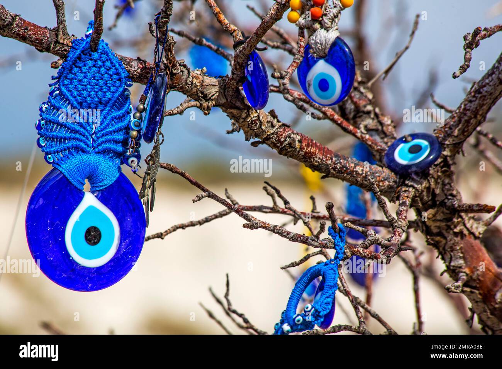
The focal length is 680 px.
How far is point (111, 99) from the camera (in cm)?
51.1
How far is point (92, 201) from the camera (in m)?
0.51
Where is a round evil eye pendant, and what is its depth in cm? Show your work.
Location: (84, 231)
Endpoints: (26, 214), (141, 247)
Apparent span = √((141 - 26)² + (247 - 214)²) = 120 px
Actual span ≈ 9.0 cm
Depth = focal length · actual span / apparent span = 680 · 9.0 / 120 = 51.0 cm
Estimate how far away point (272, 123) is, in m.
0.57
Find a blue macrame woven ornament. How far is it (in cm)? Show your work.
Location: (94, 158)
Endpoints: (83, 290), (92, 21)
Apparent span = √((92 - 83)² + (290 - 21)²) = 269 px
Actual span ≈ 20.1 cm
Depth = focal length · actual span / apparent span = 680 · 20.1 / 269 = 50.8 cm
